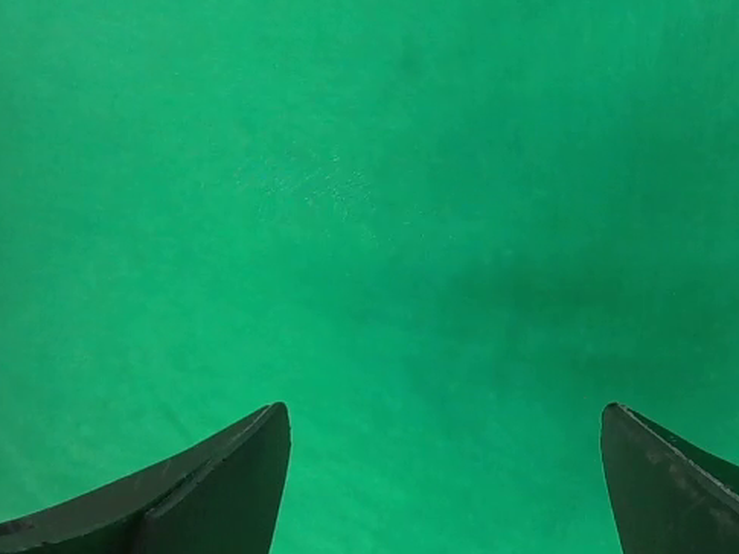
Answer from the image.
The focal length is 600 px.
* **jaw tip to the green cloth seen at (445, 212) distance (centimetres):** 8.4
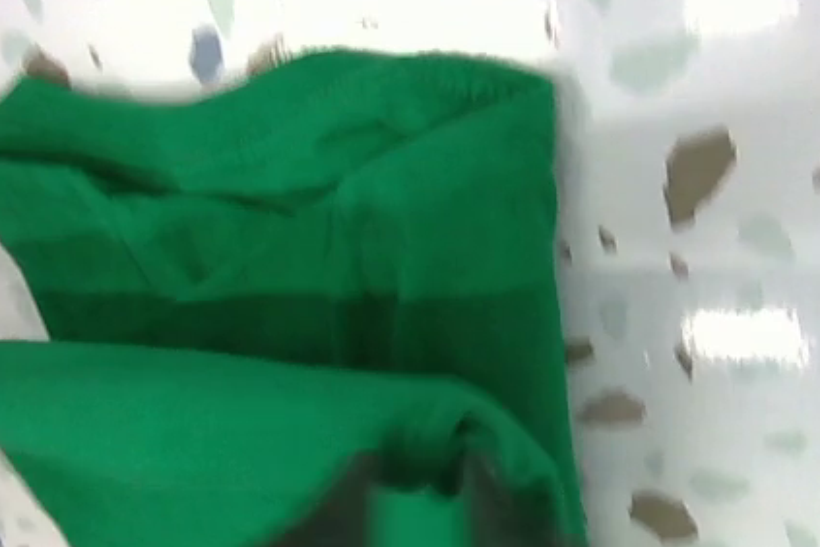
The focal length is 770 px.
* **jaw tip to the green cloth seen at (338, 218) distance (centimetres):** 9.5
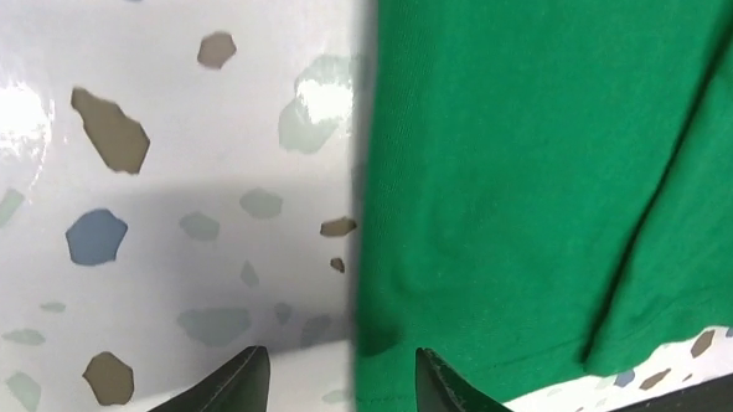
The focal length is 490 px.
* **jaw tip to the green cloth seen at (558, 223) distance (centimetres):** 8.4
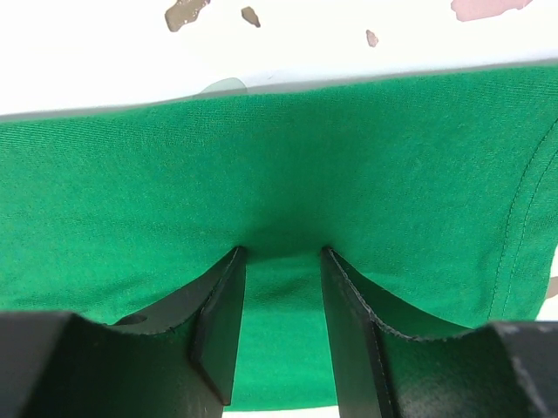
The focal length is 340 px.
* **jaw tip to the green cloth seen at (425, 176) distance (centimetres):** 6.6
